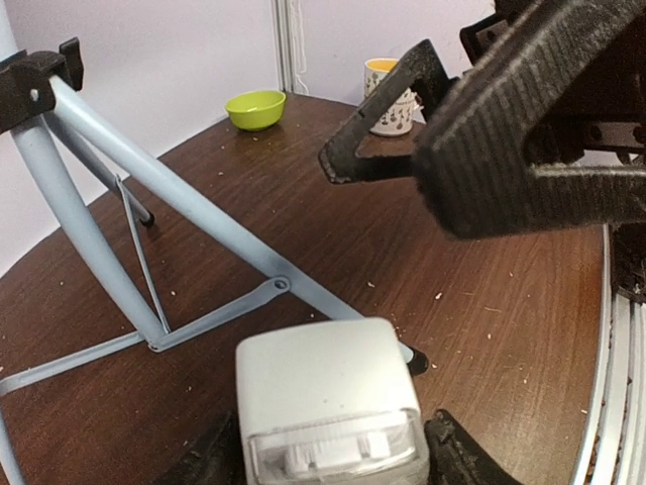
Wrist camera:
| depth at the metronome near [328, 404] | 6.4cm. |
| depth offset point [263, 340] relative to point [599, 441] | -12.8cm. |
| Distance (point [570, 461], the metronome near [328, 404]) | 27.5cm. |
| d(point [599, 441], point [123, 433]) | 41.4cm. |
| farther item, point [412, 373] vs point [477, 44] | Point [412, 373]. |
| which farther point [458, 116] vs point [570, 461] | Point [570, 461]. |
